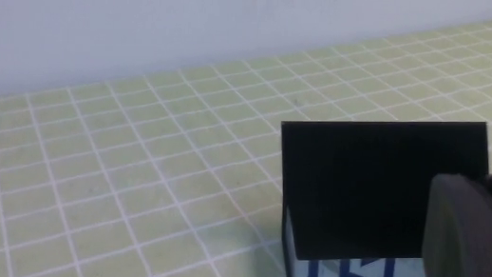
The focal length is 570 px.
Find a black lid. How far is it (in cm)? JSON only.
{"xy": [357, 177], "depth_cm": 44.0}
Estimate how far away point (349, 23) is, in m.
0.891
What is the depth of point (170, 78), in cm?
79.4
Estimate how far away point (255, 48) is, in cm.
85.5
